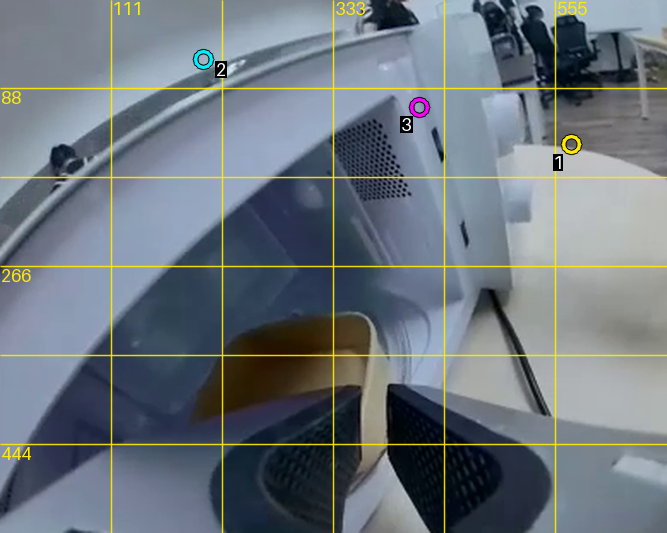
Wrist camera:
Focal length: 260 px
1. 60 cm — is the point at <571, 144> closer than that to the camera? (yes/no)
No.
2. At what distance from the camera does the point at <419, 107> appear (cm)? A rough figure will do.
14 cm.
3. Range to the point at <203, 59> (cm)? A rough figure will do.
262 cm.
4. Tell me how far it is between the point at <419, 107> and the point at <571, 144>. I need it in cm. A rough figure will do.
261 cm.
